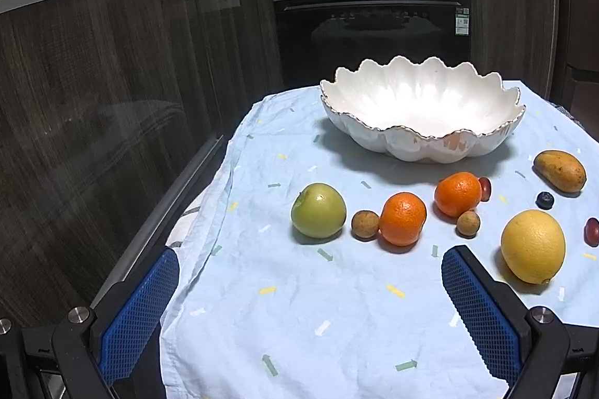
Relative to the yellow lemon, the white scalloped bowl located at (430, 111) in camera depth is farther.
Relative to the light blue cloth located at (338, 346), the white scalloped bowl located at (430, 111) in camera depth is farther.
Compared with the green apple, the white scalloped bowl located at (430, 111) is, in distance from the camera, farther.
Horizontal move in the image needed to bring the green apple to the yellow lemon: right.
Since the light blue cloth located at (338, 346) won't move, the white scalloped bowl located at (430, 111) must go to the left in the image to meet it.
